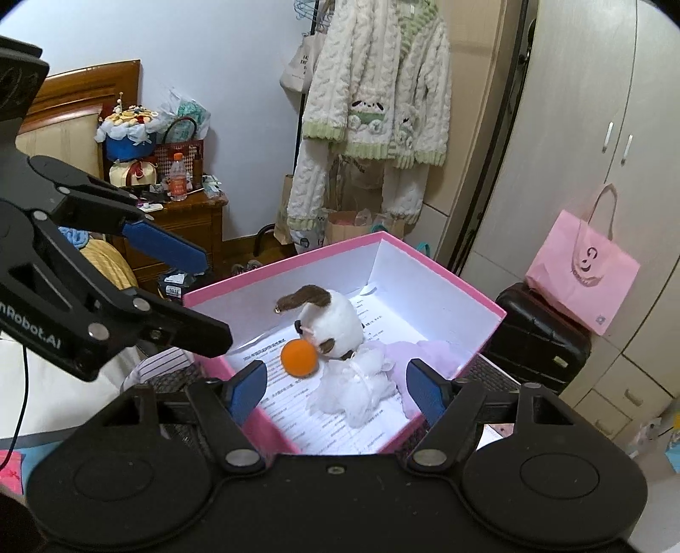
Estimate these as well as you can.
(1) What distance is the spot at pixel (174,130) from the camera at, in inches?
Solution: 39.7
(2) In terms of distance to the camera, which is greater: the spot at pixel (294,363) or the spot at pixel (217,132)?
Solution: spot at pixel (217,132)
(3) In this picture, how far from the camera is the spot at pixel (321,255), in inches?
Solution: 14.6
